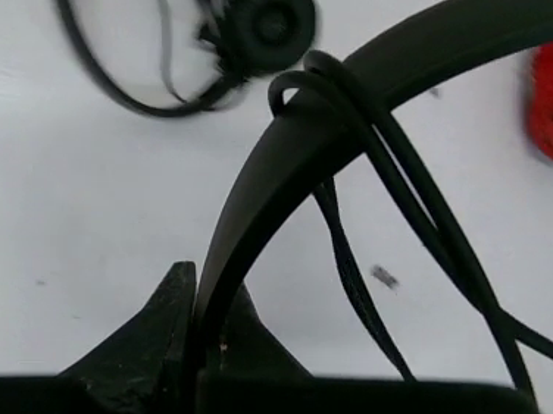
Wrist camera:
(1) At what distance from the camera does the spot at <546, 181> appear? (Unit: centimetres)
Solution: 58.5 cm or so.
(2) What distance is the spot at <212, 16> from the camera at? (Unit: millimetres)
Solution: 399 mm, roughly.
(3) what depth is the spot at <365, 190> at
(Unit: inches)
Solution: 19.3 in or so.
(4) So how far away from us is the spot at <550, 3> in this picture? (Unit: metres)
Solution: Around 0.077 m.
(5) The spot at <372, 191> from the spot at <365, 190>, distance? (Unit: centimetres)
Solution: Just about 0.7 cm.
